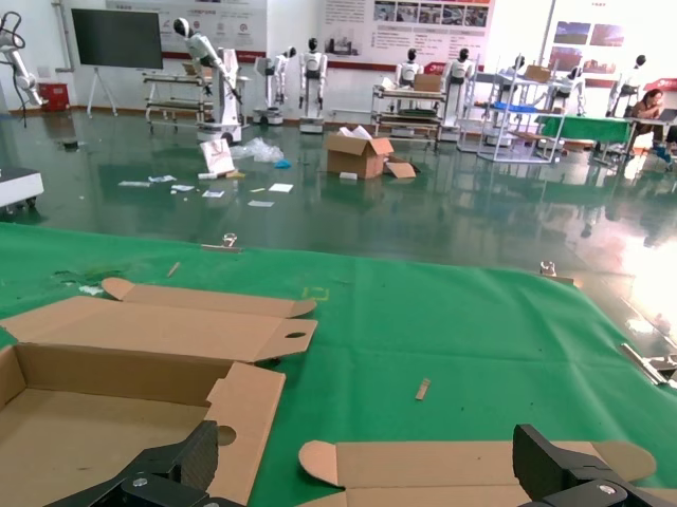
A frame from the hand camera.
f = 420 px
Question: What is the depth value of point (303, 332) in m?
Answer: 0.490 meters

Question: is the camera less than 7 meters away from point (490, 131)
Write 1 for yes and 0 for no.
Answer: 1

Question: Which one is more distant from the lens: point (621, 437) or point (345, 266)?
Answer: Point (345, 266)

